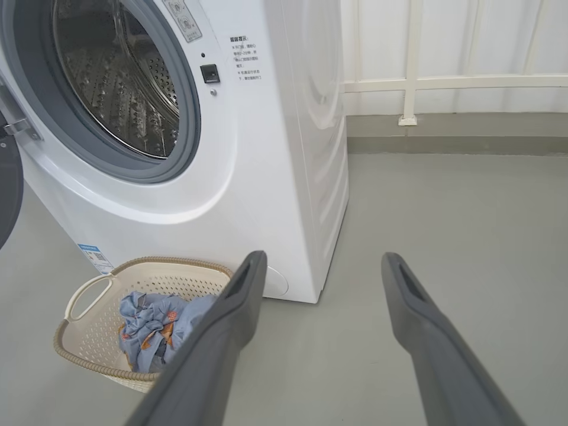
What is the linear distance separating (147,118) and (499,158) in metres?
1.09

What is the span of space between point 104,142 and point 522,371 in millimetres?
830

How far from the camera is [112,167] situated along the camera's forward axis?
1.812 feet

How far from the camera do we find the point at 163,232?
0.59m

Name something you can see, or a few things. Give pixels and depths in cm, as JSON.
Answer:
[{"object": "white panelled wall", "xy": [499, 35], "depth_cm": 89.9}, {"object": "pale rail", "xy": [499, 83], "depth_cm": 94.7}]

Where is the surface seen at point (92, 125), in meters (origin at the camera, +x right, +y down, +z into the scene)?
(-0.357, -0.165, 0.580)

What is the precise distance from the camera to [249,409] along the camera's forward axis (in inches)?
19.03

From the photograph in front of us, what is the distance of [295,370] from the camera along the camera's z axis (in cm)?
51.8

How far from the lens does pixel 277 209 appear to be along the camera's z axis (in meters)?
0.46

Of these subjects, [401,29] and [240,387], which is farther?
[401,29]

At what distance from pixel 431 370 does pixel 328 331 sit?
54.1 centimetres

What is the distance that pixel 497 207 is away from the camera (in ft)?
2.49

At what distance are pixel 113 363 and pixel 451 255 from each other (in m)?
0.74

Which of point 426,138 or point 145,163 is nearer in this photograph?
point 145,163

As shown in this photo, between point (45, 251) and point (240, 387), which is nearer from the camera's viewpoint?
point (240, 387)

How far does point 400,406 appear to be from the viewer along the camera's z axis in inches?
17.11

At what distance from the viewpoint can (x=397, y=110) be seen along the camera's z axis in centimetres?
116.7

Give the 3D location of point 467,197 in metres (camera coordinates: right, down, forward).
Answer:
(0.536, -0.045, 0.815)
